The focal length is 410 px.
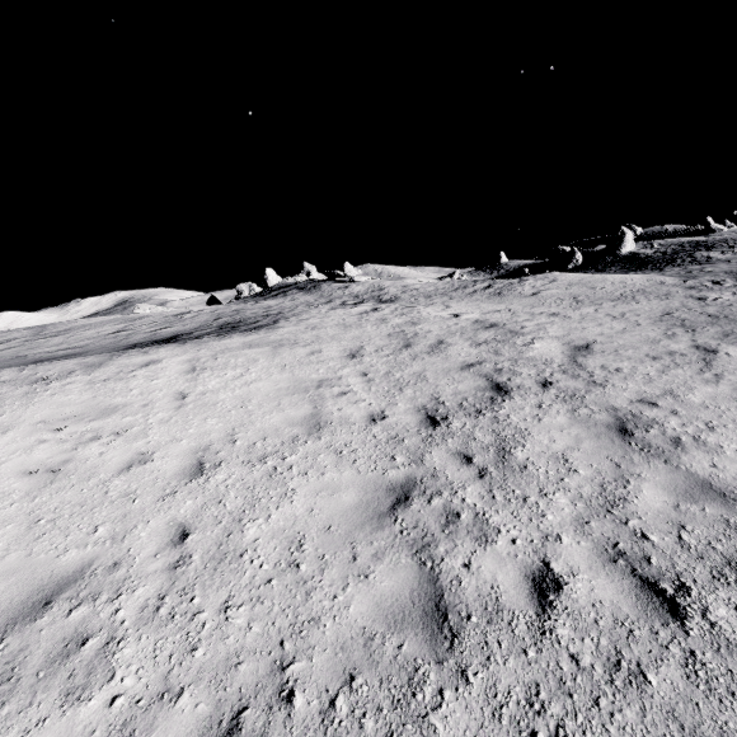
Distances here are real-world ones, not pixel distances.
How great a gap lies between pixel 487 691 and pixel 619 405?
625 cm

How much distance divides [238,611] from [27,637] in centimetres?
195

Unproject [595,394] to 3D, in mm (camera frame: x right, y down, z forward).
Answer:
(4629, 540, 8476)

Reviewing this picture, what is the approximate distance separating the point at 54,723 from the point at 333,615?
2339mm

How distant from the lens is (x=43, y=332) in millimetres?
24570

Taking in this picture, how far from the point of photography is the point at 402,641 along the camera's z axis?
3639 mm

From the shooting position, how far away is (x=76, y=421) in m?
7.29

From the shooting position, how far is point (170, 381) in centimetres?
903

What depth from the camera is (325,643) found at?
12.0 ft

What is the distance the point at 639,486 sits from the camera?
5546 mm

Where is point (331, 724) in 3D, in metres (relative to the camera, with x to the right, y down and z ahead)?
(-0.29, 2.73, 3.05)

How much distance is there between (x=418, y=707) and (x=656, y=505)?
3.91 meters

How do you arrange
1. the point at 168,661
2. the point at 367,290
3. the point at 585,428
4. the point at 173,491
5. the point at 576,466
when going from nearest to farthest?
the point at 168,661 → the point at 173,491 → the point at 576,466 → the point at 585,428 → the point at 367,290

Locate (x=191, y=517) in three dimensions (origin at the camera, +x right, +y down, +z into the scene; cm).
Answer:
(-229, 193, 513)

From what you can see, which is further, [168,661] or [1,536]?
[1,536]

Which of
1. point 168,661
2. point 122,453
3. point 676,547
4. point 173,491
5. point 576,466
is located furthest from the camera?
point 122,453

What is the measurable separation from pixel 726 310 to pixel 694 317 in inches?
61.3

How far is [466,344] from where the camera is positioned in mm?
12527

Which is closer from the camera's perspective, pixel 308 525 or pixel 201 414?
pixel 308 525

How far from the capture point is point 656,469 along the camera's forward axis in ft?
19.2

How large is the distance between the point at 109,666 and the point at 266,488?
2538 mm

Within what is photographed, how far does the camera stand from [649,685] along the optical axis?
324 centimetres

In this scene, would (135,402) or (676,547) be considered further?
(135,402)
